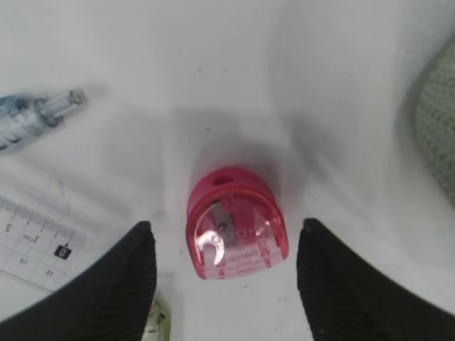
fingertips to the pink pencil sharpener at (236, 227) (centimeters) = 0.5
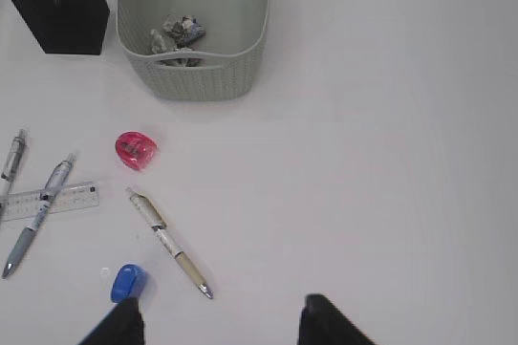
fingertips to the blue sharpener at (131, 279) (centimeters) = 32.6
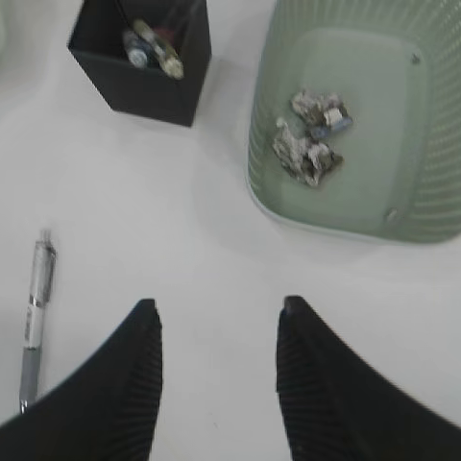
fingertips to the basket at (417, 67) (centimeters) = 35.3
